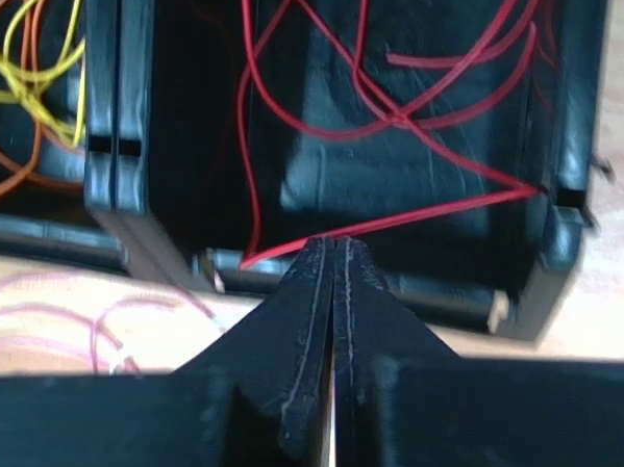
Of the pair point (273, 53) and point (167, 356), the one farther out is point (167, 356).
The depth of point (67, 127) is 10 inches.
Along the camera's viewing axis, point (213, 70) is 8 inches out.
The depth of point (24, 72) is 10 inches.
